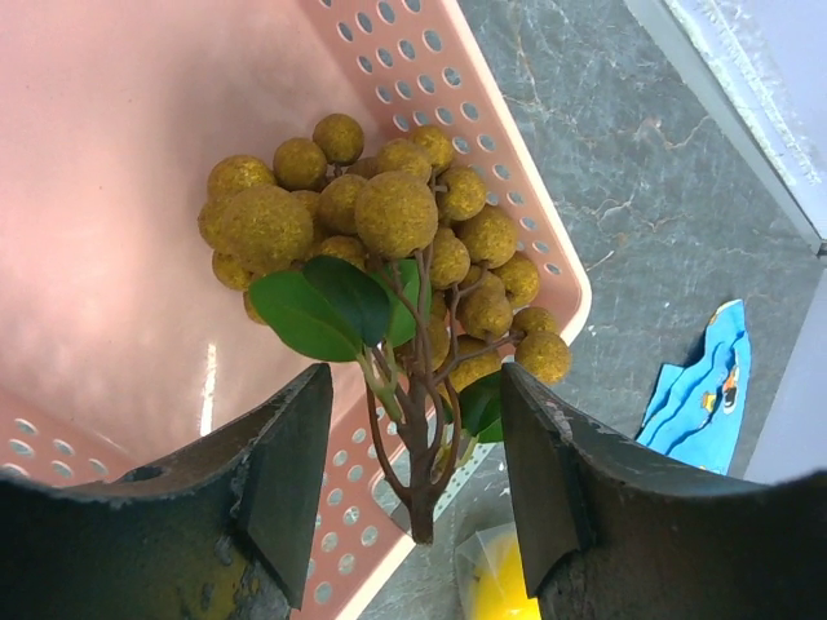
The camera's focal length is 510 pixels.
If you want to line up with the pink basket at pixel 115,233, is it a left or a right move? Left
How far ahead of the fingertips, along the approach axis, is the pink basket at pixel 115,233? About 6.8 cm
